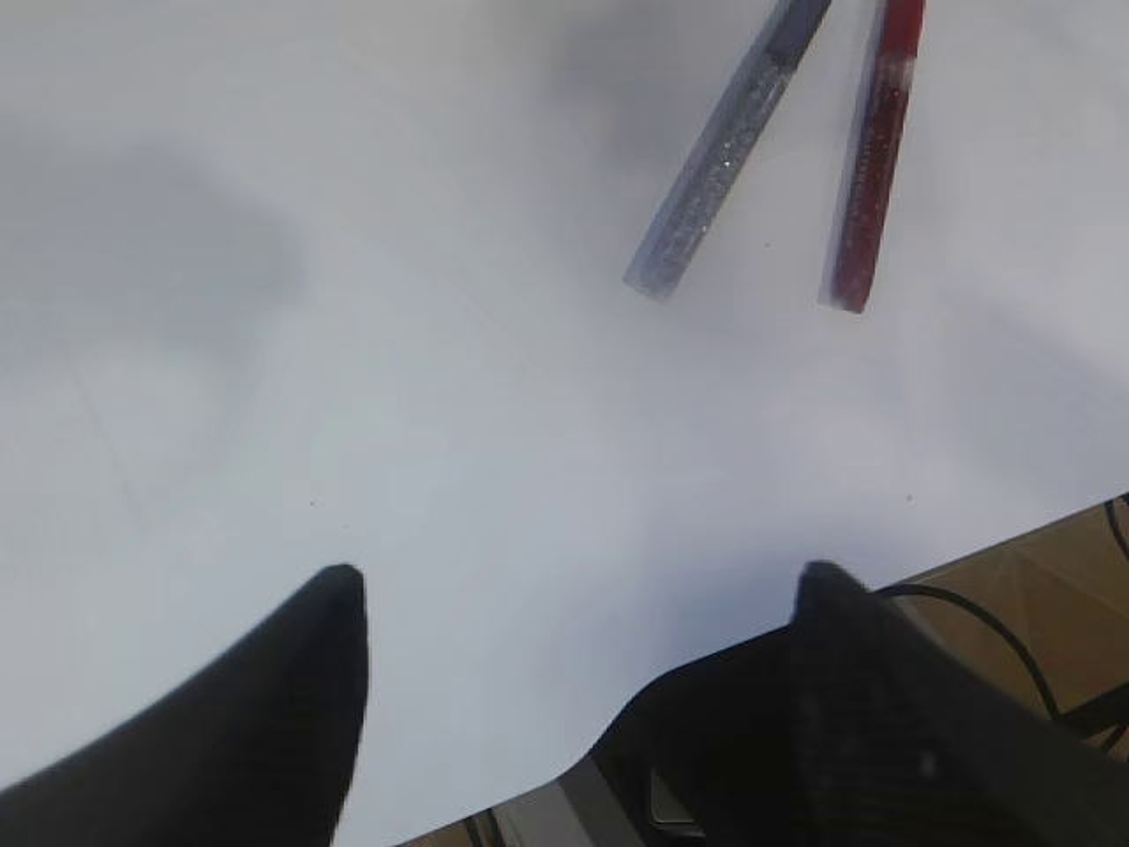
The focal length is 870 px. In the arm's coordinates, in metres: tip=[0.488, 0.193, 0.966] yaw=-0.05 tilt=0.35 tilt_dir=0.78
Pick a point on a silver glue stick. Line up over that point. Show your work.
Silver glue stick: pixel (727, 149)
Spot straight below the gripper: (441, 422)
Offset right in the image ≈ 0.105 m
Offset up in the image ≈ 0.100 m
Image right, in the arm's axes = (cos(yaw), sin(yaw)) = (cos(-0.05), sin(-0.05)) = (0.999, -0.050)
Image up, in the arm's axes = (-sin(yaw), cos(yaw)) = (0.050, 0.999)
Move = offset right · image right + offset up · image up = 0.105 · (0.999, -0.050) + 0.100 · (0.050, 0.999) = (0.110, 0.095) m
Goal = tip + move = (0.488, 0.193) + (0.110, 0.095) = (0.598, 0.288) m
Length of the move = √(0.110² + 0.095²) = 0.145 m
Lined up before the move (within 0.02 m)? 0.145 ≥ 0.02, so no
